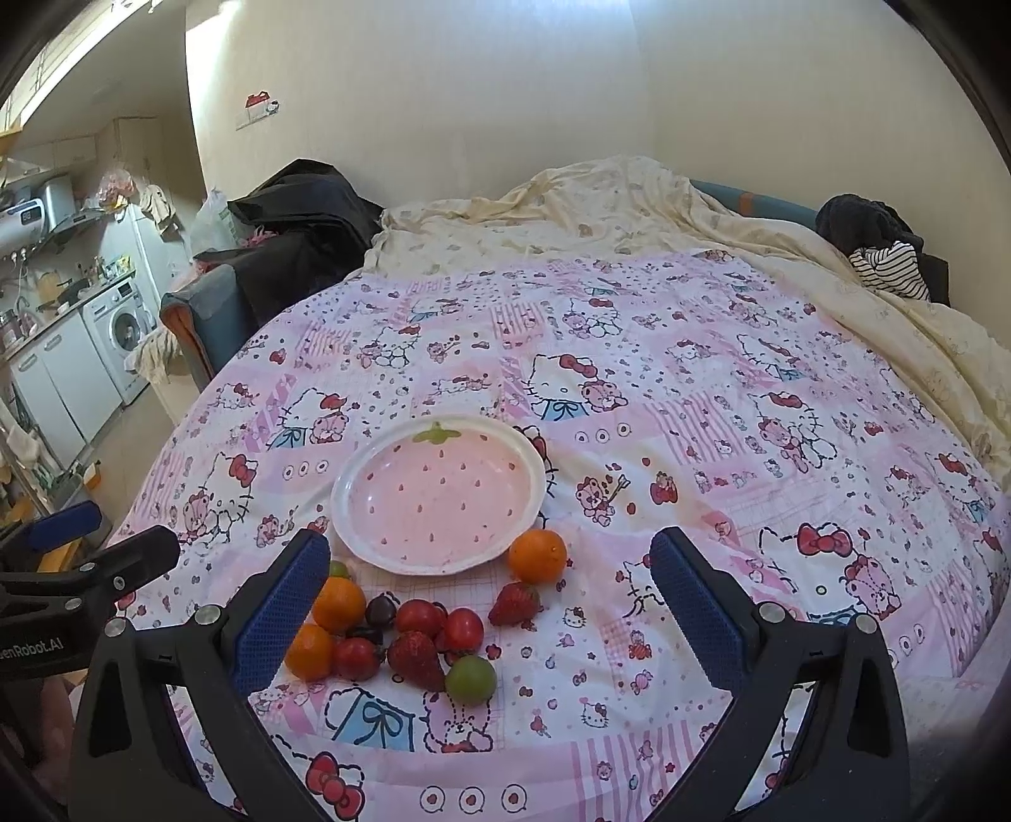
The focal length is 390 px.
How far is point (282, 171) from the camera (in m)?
1.106
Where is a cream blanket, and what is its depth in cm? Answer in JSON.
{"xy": [619, 207], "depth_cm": 121.1}
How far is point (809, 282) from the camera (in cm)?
55.8
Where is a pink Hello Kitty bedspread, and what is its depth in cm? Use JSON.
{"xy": [675, 389], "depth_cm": 41.2}
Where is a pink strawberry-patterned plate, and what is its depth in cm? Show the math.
Pixel: (440, 495)
Opposite edges: (339, 536), (538, 454)
Size in pixels = sqrt((538 - 339)^2 + (536 - 454)^2) = 215 px
True size: about 19.5 cm
Depth = focal length * true size / size in pixels = 390 * 19.5 / 215 = 35.4 cm
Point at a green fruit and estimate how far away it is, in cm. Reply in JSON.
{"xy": [472, 680], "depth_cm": 19.2}
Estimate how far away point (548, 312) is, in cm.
60.7
